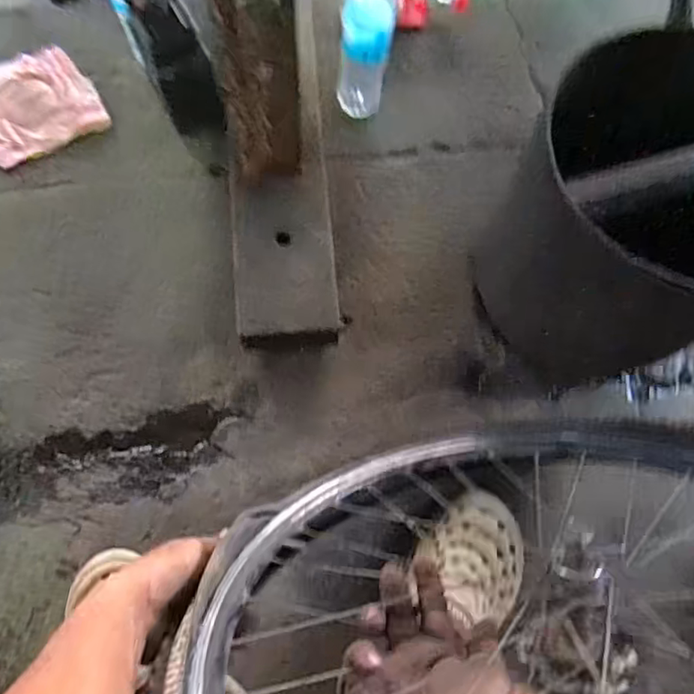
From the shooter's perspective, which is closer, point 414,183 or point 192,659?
point 192,659

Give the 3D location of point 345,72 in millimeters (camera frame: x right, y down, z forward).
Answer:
(-3, -375, 823)

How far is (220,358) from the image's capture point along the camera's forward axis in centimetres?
76.7

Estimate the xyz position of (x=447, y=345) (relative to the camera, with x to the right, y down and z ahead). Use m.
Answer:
(0.133, -0.002, 0.788)

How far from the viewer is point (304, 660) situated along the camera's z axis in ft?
2.186

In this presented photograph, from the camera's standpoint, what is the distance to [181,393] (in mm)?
754

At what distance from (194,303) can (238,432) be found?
188mm

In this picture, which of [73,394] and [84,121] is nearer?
[73,394]

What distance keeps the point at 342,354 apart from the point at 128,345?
28.5 cm

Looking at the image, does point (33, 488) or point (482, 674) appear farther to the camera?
point (33, 488)

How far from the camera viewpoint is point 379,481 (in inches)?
25.34

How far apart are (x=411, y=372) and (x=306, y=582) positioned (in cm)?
29.3

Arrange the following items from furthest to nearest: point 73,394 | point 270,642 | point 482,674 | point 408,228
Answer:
point 408,228, point 73,394, point 270,642, point 482,674

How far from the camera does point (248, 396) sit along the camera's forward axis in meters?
0.755

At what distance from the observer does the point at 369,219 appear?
83.7cm

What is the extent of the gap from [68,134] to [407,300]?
1.795 feet

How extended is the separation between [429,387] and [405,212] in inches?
9.98

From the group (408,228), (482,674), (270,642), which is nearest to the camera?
(482,674)

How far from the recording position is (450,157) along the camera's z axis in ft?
2.859

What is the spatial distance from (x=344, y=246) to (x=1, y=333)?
0.471m

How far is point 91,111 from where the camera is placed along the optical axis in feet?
2.852

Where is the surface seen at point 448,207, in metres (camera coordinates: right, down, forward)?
(0.142, -0.195, 0.842)

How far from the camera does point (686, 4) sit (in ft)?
2.672
